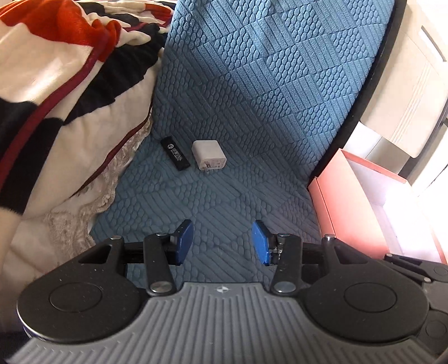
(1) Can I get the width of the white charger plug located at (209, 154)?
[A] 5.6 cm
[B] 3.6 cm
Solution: [A] 5.6 cm
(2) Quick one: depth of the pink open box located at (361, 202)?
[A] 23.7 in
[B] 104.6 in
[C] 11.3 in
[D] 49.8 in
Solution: [C] 11.3 in
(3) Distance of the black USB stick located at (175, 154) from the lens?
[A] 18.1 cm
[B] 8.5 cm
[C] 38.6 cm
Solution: [C] 38.6 cm
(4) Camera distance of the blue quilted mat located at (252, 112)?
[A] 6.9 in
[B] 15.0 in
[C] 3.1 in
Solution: [B] 15.0 in
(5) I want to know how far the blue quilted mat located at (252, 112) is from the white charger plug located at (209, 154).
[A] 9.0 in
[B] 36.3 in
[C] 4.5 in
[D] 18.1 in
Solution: [C] 4.5 in
